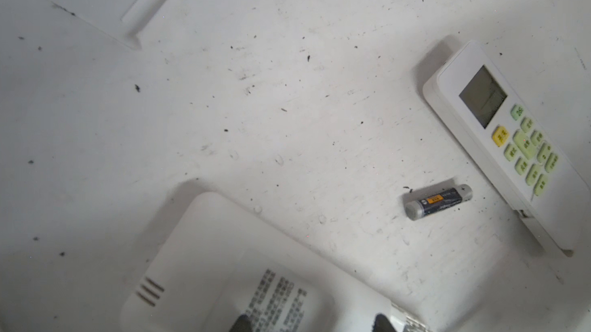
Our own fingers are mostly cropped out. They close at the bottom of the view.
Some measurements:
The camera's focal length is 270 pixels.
the battery near (455, 195) lateral offset from jaws = right by 8.6 cm
